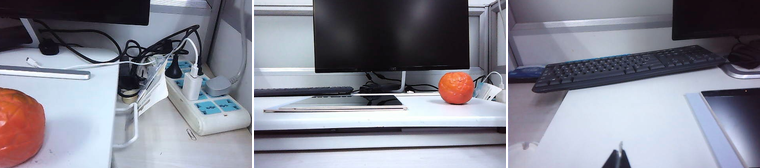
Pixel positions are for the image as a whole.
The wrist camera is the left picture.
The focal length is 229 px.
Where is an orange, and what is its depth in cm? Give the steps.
Location: (8, 126)
Edges: (12, 88), (12, 167)
Size in the image = 167 - 88 = 79 px
Actual size ≈ 7.5 cm
Distance from the camera = focal length × actual size / size in the image = 229 × 7.5 / 79 = 21.7 cm
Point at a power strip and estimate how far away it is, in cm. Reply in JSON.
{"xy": [205, 100], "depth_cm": 41.2}
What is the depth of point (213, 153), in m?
0.350
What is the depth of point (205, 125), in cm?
36.8
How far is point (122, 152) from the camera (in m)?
0.338
